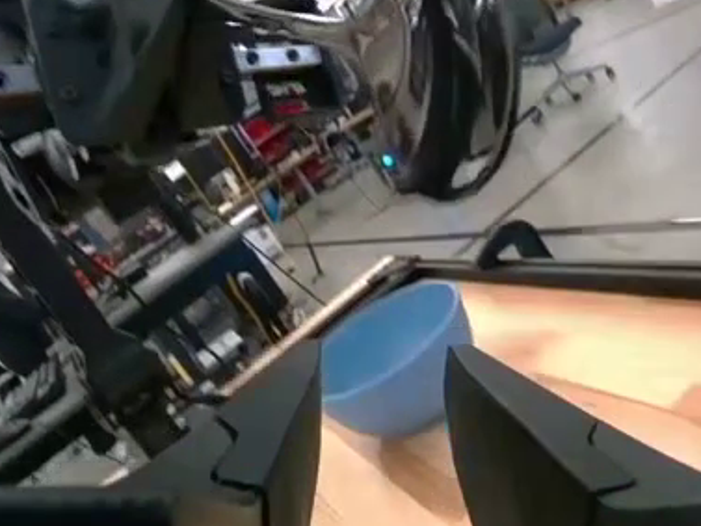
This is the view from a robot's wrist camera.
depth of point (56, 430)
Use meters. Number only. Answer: 1.038
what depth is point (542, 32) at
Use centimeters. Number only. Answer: 506.4
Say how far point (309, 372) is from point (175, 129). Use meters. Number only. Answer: 0.180
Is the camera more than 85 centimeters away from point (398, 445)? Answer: no
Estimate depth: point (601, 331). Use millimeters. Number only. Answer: 448
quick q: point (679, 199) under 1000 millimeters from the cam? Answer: no
